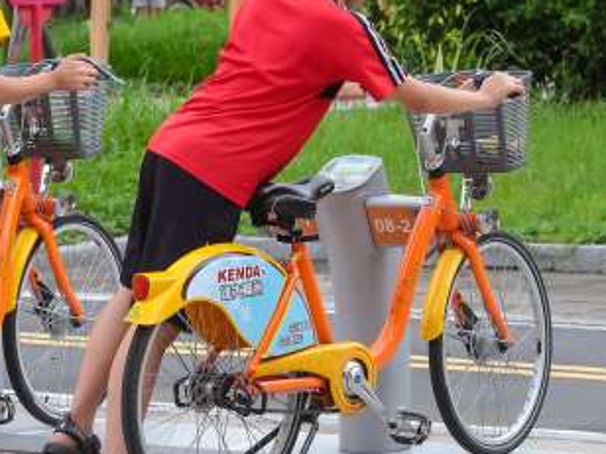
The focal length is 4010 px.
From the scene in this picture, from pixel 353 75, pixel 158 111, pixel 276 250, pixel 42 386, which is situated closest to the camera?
pixel 353 75

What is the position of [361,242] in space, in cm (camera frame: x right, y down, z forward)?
(18, 5, 1260)

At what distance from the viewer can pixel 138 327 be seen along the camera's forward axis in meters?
10.9

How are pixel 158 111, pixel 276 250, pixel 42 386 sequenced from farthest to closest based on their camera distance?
pixel 158 111, pixel 276 250, pixel 42 386

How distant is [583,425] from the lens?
46.3ft

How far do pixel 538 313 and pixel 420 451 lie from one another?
650mm

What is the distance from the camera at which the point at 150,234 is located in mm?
11382

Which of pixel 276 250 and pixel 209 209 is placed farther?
pixel 276 250

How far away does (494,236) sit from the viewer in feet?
41.6

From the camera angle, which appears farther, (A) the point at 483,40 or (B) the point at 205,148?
(A) the point at 483,40

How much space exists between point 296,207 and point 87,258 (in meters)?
2.58

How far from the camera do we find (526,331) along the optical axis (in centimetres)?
1298

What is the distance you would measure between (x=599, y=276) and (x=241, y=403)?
974 centimetres

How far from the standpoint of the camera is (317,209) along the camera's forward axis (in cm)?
1264

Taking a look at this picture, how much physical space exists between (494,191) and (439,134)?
1051 cm

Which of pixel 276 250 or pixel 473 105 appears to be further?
pixel 276 250

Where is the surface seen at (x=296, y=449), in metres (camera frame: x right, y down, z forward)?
(-0.02, 0.67, 12.15)

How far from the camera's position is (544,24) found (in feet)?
96.2

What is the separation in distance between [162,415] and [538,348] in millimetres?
2027

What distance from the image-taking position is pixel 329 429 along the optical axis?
44.3 ft

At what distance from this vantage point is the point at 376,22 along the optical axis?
31670mm

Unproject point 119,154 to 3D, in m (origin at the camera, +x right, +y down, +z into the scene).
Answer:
(-1.15, -0.46, 25.17)

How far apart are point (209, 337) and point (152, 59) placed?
25.8 meters
